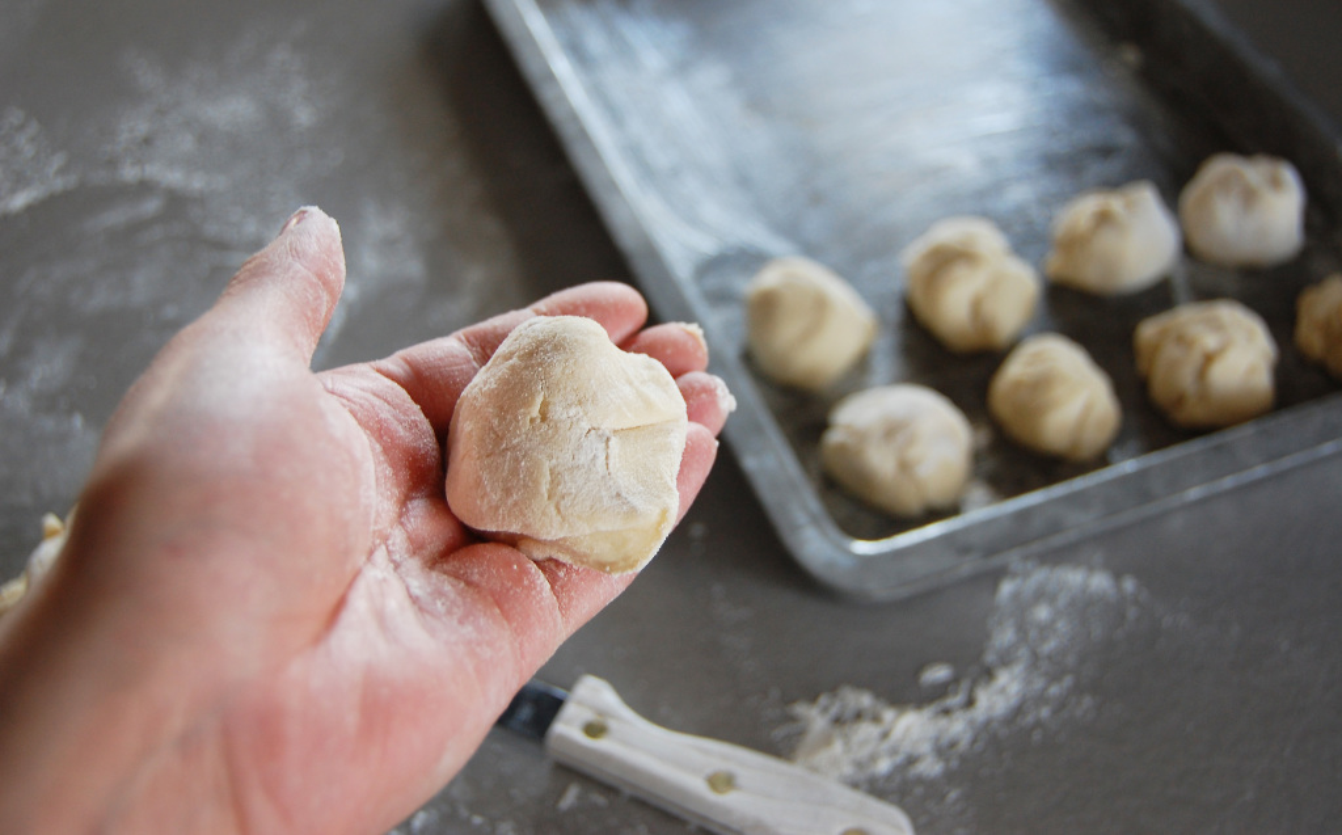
Find the depth of the dough ball on tray at 899,448. Answer in inches. Number only.

14.4

Depth estimate for the round ball of dough at 568,447, please. Answer in inches. Number only.

10.4

Tell me the distance from the viewpoint to point 999,192. Answer in inches. Number only.

18.8

At what distance from the camera does point 581,709 appear? Answer in inches. Number only.

11.8

what depth is point 423,53 at
Answer in inches. Number only.

19.1

What depth does the camera see point 282,559 at? Answer in inches. Number only.

8.6

how far is it the dough ball on tray at 899,448 to point 423,53
Answer in inches. Number only.

9.8

